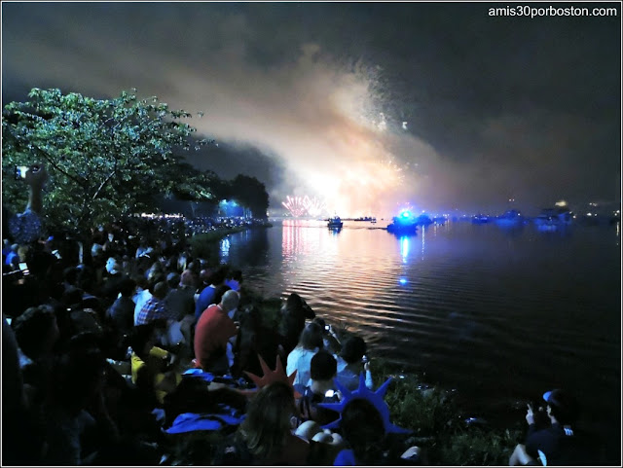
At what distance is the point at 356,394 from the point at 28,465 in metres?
2.49

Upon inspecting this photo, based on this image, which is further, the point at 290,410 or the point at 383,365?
the point at 383,365

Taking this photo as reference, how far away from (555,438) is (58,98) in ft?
61.6

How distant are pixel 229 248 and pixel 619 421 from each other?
4716 cm

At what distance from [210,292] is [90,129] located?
10593 millimetres

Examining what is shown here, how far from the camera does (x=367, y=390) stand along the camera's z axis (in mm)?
3576

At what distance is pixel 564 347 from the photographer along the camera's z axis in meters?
14.6

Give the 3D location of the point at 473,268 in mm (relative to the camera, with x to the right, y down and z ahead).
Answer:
(14486, 3045, 35875)

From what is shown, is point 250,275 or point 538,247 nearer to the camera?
point 250,275

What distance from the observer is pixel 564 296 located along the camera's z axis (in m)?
24.6

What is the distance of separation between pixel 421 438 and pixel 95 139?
15682 mm

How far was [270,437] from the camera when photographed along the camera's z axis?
10.6 ft

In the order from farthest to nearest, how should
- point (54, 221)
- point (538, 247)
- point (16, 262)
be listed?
point (538, 247) > point (54, 221) > point (16, 262)

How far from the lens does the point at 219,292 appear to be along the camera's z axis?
29.4 ft

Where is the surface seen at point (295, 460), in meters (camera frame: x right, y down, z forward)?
(-0.14, 1.91, 3.38)

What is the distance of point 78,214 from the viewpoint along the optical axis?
18.0 m

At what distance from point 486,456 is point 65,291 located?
7694 millimetres

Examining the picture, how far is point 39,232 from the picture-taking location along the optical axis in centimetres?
505

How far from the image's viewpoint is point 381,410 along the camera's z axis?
3557 millimetres

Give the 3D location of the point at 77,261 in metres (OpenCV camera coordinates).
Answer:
(-7.16, 0.83, 12.28)

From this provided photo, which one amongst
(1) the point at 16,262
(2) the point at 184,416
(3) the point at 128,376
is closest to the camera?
(2) the point at 184,416

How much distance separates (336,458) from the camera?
3.41 m
